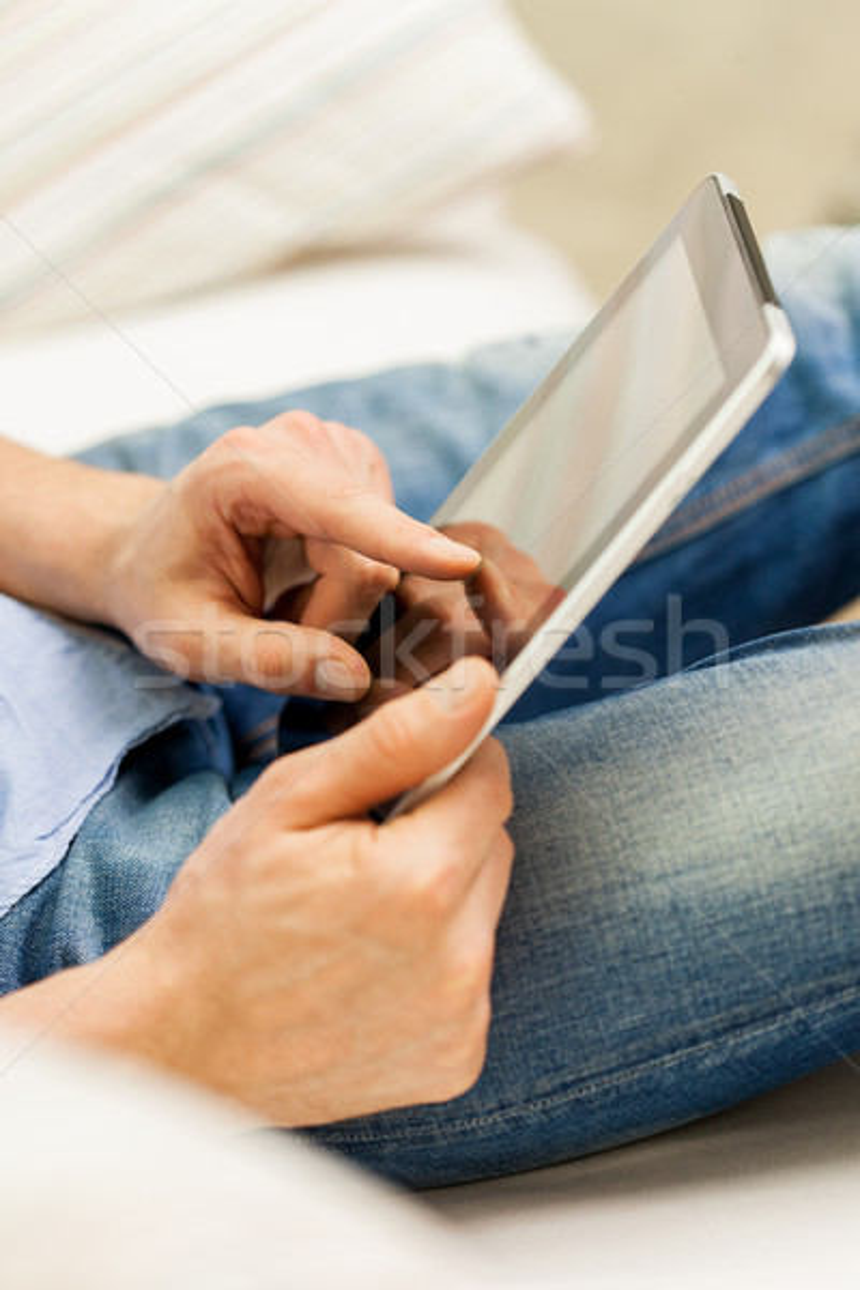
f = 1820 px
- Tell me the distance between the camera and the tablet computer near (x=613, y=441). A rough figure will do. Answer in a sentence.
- The tablet computer near (x=613, y=441) has a depth from the camera of 514 mm.
